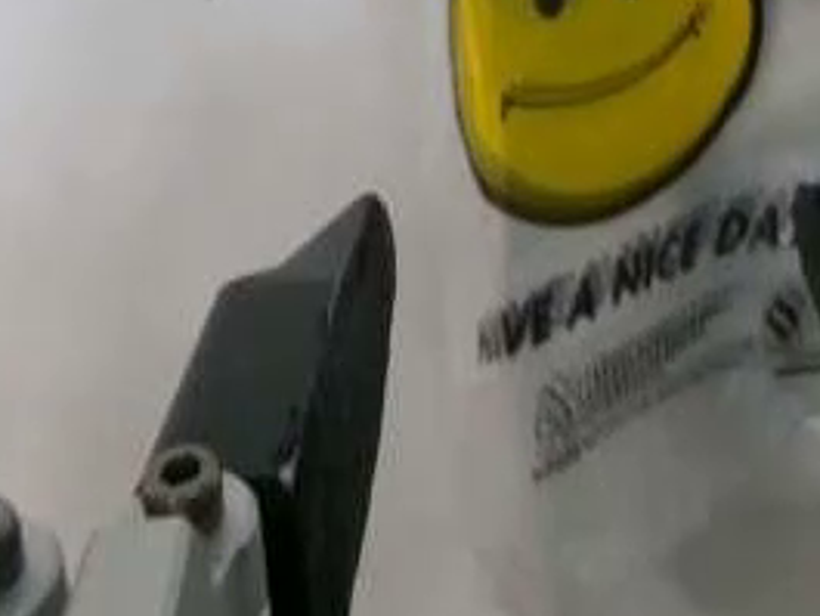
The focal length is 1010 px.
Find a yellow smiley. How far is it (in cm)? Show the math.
Location: (608, 1)
Endpoints: (453, 40), (756, 40)
Span in pixels = 756 - 453 = 303 px
Actual span ≈ 13.8 cm
Depth = focal length × actual span / span in pixels = 1010 × 13.8 / 303 = 46.0 cm
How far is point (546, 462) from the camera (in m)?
0.425
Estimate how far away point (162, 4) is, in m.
0.588
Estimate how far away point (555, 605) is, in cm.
42.9
